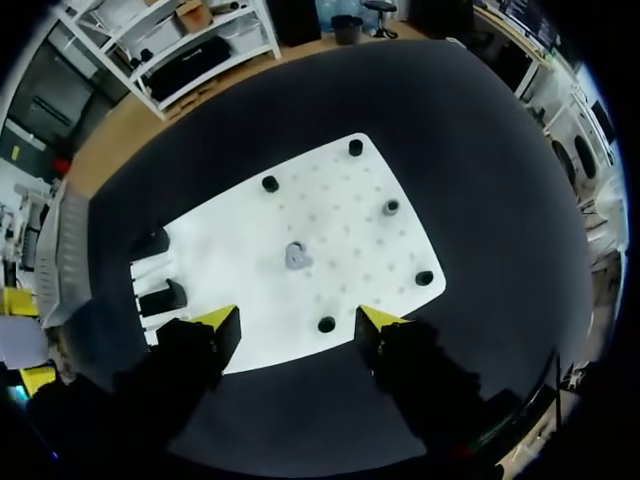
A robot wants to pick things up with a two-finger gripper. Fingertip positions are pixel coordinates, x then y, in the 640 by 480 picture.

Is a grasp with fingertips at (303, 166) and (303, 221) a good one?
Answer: No

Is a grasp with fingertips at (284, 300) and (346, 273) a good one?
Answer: No

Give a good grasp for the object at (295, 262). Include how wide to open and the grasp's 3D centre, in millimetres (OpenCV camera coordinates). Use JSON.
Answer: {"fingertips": [[286, 281], [314, 242]], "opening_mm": 36, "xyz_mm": [-4, 21, 156]}

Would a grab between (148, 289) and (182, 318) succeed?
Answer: No

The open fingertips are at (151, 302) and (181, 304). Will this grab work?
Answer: No

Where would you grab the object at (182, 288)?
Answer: [[166, 270], [181, 330]]

